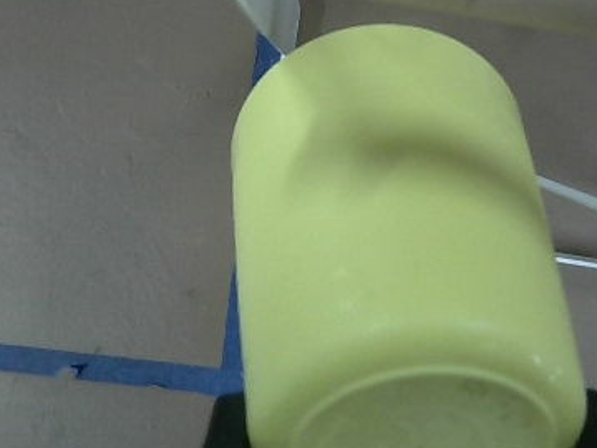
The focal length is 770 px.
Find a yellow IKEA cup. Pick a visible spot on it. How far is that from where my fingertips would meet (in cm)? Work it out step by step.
Where the fingertips would meet: pixel (406, 430), depth ≈ 16.0 cm
Yellow IKEA cup: pixel (415, 377), depth ≈ 12.0 cm
Forward = object depth - fingertip depth = 12.0 - 16.0 = -4.0 cm
Right of the fingertips ≈ -0.2 cm
Down from the fingertips ≈ -2.3 cm
Total distance = √(forward² + right² + down²) = √((-4.0)² + (-0.2)² + (-2.3)²) = 4.6 cm
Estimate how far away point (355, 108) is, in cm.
15.3
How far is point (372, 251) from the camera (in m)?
0.129
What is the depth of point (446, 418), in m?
0.125
